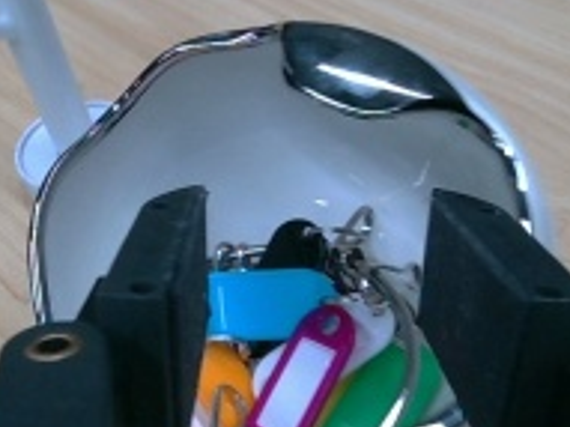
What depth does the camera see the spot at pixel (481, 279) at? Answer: Approx. 8.5cm.
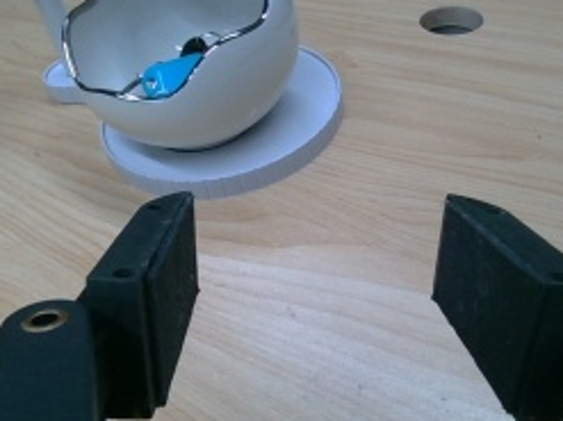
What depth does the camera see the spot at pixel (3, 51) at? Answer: Approx. 48.4cm.
